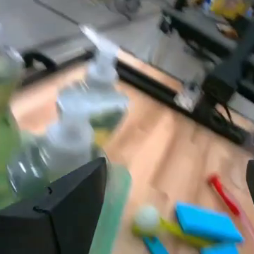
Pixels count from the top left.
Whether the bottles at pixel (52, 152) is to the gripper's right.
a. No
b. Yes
a
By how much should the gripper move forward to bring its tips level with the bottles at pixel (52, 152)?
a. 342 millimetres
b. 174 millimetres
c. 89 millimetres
c
